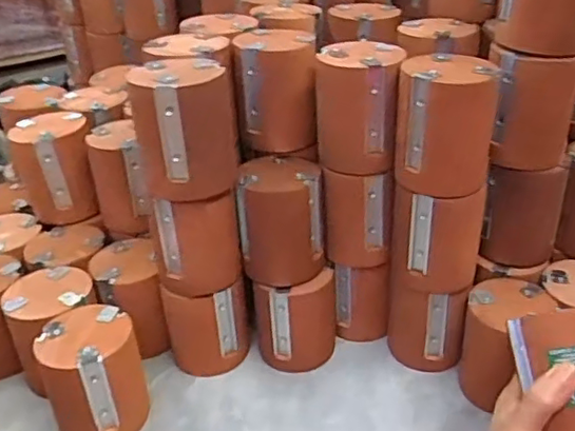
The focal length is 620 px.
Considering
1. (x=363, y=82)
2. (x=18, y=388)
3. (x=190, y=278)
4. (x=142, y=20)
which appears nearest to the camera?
(x=363, y=82)

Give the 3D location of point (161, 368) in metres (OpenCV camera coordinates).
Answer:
(-0.128, 0.157, 0.653)

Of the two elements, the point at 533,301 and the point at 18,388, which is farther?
the point at 18,388

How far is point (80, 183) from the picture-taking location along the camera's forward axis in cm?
68.8

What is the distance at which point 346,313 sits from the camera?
650 millimetres

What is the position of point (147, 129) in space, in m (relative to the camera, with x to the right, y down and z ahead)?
(-0.111, -0.069, 0.500)

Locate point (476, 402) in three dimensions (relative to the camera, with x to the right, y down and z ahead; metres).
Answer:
(0.177, 0.175, 0.577)

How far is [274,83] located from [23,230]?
0.326m

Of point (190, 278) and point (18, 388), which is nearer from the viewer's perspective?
point (190, 278)

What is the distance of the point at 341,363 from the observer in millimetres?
635

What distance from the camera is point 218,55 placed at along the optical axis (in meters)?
0.550

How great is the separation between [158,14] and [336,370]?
59.8 cm

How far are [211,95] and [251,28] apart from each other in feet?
0.530

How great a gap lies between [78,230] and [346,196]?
0.305 m

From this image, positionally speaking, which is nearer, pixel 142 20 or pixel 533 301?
pixel 533 301

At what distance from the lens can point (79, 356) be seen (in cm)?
51.6

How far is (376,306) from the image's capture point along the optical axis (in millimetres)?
638

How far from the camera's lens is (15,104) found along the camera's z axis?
749 mm

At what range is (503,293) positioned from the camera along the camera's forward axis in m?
0.556

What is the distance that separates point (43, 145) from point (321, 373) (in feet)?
1.200

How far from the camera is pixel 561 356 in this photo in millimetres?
418

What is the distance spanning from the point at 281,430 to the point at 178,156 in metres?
0.264

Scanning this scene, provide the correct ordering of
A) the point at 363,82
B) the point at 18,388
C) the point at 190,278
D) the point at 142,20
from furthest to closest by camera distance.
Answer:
the point at 142,20
the point at 18,388
the point at 190,278
the point at 363,82
